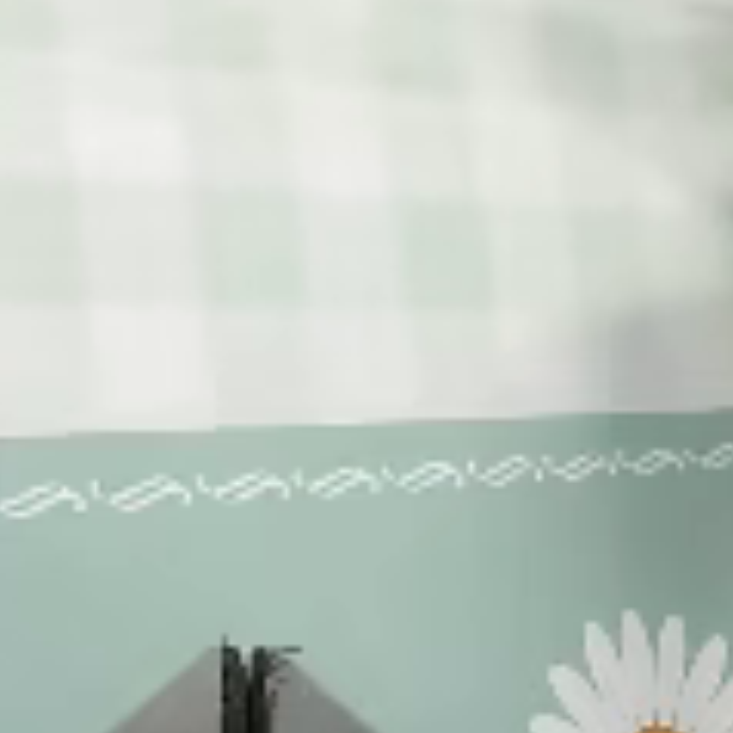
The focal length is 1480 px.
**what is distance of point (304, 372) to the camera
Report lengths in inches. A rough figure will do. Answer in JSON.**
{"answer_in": 19}

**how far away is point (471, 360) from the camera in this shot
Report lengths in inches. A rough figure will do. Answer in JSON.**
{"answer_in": 20}

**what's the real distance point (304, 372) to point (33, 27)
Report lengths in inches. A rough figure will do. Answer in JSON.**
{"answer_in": 5}

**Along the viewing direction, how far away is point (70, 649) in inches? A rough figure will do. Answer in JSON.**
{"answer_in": 16}

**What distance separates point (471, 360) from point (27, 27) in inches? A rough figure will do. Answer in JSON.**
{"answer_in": 7}

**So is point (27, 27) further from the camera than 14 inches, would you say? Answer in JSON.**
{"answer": true}

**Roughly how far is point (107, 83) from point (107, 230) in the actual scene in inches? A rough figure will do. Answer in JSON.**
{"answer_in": 2}

